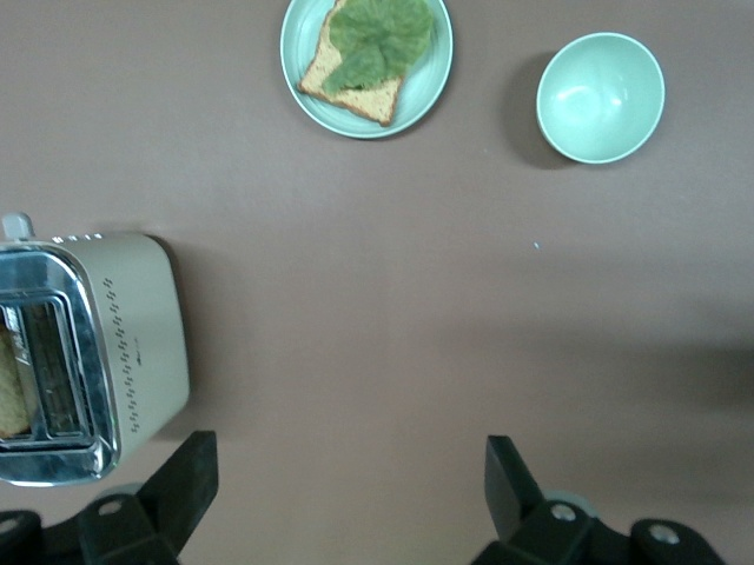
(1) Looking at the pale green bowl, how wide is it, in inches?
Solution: 5
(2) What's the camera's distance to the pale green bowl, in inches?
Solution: 21
